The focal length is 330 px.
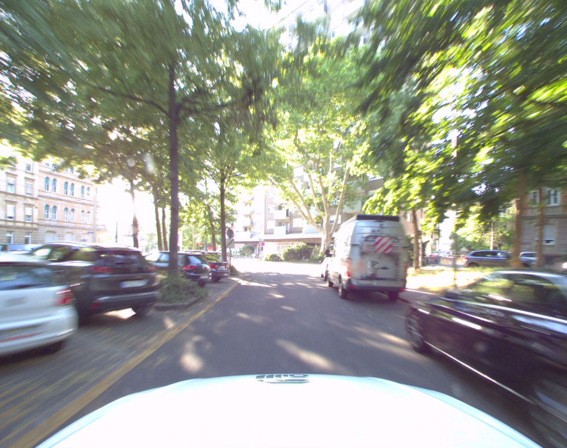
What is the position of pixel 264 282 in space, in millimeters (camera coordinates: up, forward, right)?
(-2955, 16248, -987)

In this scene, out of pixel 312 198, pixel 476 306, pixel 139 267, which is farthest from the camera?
pixel 312 198

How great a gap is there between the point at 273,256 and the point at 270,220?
1383 centimetres

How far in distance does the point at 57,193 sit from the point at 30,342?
190 feet

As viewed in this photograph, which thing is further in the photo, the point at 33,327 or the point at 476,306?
the point at 33,327

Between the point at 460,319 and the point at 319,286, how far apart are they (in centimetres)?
1053

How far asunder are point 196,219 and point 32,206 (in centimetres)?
3179

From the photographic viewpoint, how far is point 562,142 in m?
4.73

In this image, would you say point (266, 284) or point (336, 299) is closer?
point (336, 299)

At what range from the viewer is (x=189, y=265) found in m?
12.5

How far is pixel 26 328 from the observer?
3.94m

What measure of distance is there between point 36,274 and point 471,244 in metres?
85.6

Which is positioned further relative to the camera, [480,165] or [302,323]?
[480,165]

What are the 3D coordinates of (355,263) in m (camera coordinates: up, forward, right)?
(-1.26, 10.19, 2.27)

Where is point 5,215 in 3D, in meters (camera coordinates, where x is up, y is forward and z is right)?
(1.06, 42.54, -36.74)

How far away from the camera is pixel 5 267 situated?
4.04 m

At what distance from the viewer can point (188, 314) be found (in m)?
7.86

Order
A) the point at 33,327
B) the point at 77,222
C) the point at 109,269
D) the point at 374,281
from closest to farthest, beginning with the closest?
1. the point at 33,327
2. the point at 109,269
3. the point at 374,281
4. the point at 77,222

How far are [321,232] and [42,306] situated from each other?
36459 mm

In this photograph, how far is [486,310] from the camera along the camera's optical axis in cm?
348

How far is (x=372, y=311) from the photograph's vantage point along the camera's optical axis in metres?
8.68

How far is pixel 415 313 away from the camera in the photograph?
519cm

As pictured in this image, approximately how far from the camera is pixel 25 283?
409 cm
